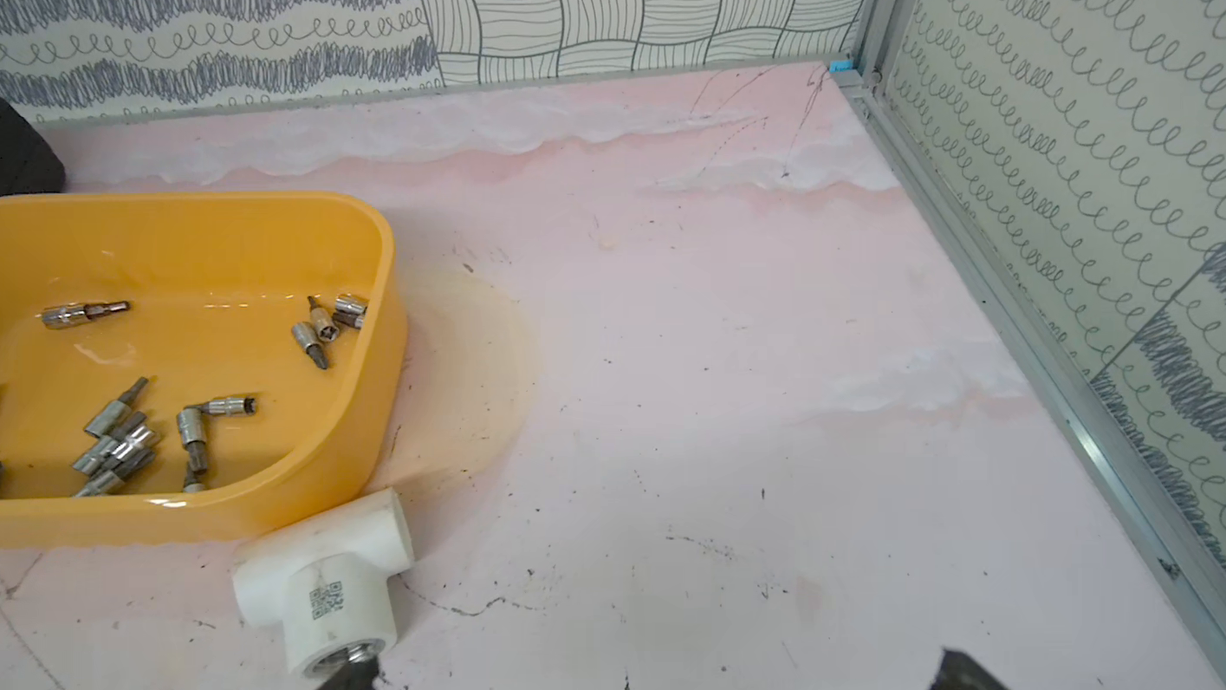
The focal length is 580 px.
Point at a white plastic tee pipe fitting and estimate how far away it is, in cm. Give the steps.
Position in the image: (312, 574)
Edge pixels: (305, 519), (355, 646)
Span in pixels = sqrt((355 - 305)^2 + (646 - 519)^2) = 136 px
Physical span: about 5.3 cm
Depth = focal length * physical span / span in pixels = 580 * 5.3 / 136 = 22.6 cm
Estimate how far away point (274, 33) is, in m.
0.453
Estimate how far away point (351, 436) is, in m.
0.244
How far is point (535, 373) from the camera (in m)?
0.323
